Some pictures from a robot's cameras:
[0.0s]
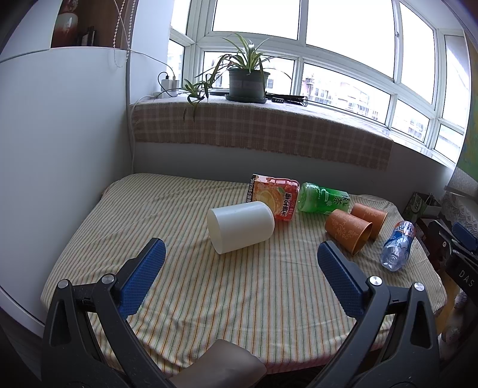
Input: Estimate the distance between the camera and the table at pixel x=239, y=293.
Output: ~0.232 metres
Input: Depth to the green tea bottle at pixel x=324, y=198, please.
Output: ~0.370 metres
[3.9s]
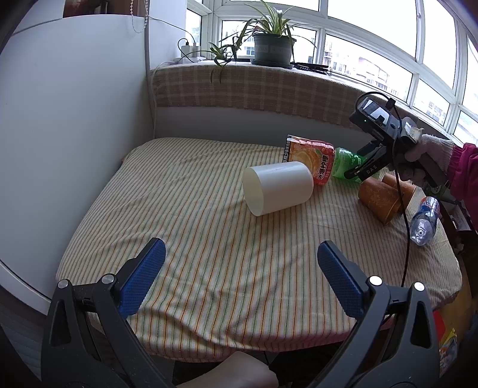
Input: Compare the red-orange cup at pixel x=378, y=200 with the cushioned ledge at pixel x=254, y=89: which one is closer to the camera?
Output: the red-orange cup
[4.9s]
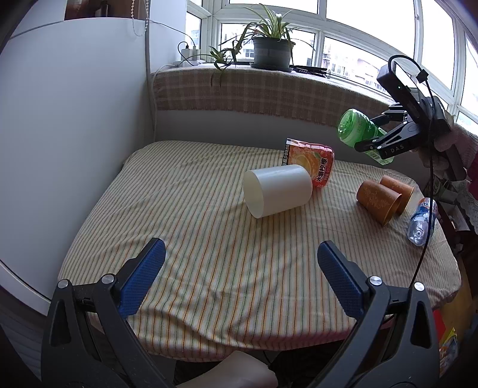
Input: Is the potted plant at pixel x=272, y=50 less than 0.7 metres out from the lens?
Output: yes
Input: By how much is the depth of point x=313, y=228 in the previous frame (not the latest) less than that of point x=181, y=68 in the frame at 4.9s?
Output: 0.187 metres
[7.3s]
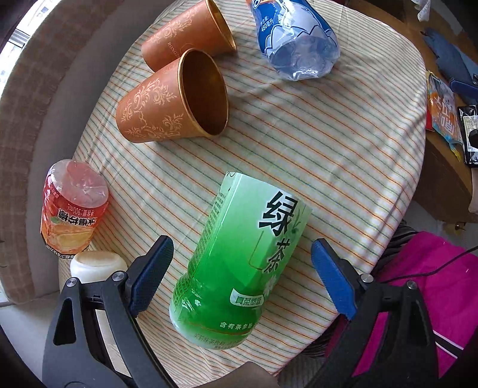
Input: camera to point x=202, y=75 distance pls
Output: ~0.136 metres
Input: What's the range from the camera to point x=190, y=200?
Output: ~0.160 metres
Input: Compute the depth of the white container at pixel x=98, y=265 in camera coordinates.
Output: ~0.126 metres
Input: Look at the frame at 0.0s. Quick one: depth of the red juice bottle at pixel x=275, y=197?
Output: ~0.334 metres
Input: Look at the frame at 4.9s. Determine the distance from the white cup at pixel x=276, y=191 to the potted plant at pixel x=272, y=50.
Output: ~0.488 metres
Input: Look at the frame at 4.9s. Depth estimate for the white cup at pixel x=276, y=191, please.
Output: ~0.252 metres
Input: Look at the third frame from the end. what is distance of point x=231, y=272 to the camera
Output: ~0.212 metres
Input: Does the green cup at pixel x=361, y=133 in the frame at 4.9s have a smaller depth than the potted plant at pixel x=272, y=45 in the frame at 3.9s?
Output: yes
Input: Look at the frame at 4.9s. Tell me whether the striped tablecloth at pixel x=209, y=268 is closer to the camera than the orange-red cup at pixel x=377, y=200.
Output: yes
